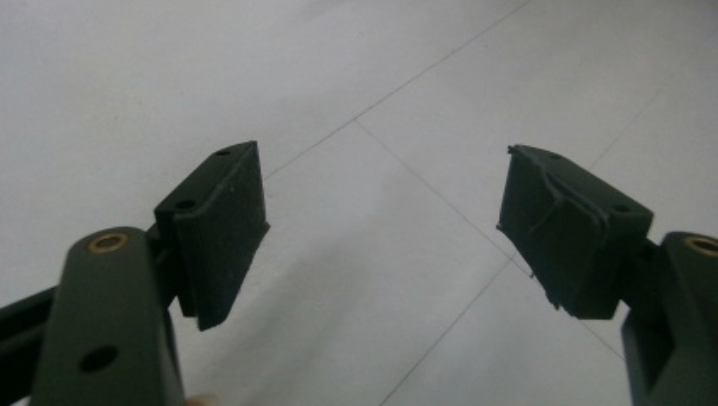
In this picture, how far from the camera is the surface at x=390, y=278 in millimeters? 138
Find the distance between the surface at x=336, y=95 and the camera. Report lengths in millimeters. 179
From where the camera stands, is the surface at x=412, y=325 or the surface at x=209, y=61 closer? surface at x=412, y=325
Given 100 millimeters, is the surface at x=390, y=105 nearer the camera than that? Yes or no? No
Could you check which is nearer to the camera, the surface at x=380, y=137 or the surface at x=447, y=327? surface at x=447, y=327
